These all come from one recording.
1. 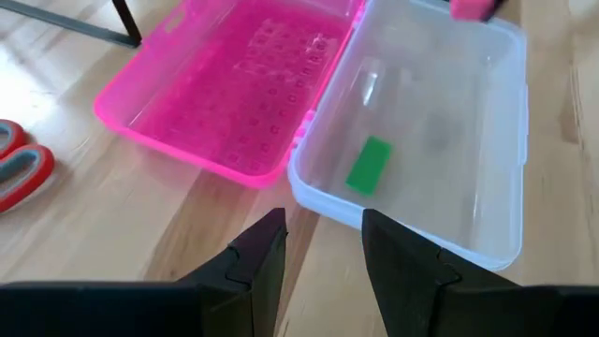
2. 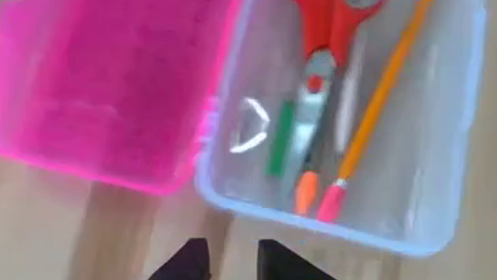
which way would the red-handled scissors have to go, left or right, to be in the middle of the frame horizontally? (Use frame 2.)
Left.

